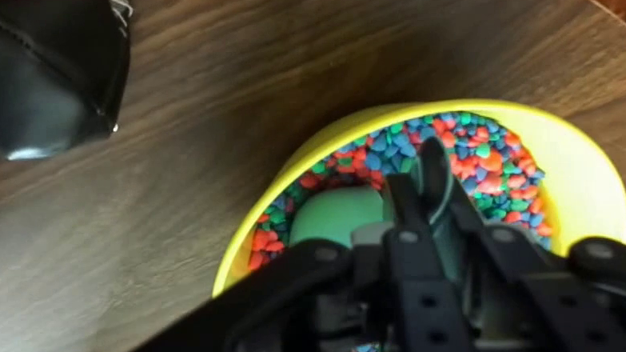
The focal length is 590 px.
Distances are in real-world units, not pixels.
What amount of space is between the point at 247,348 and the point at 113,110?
138mm

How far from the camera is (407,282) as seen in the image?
10.5cm

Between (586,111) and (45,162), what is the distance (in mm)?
261

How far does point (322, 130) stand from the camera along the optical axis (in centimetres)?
26.7

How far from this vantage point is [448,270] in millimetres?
142

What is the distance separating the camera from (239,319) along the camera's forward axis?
0.101 m

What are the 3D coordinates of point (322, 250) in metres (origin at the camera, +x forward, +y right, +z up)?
(0.120, 0.002, -0.015)

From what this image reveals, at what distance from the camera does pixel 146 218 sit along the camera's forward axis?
0.281 meters

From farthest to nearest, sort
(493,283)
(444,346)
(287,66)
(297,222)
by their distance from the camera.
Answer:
1. (297,222)
2. (287,66)
3. (493,283)
4. (444,346)

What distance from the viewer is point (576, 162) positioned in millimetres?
252

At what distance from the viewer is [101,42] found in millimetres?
195

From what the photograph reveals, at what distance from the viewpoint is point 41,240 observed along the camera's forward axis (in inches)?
10.90

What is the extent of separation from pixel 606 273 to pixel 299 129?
0.173m

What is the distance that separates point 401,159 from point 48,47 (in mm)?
163

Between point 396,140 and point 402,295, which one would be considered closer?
point 402,295

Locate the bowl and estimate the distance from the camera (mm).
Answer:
(591,186), 260 mm

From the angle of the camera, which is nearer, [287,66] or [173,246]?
[287,66]

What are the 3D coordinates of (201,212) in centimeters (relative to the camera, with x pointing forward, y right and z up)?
(28.5, -5.4, -1.7)

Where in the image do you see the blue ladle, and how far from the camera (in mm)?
[336, 216], 268 mm
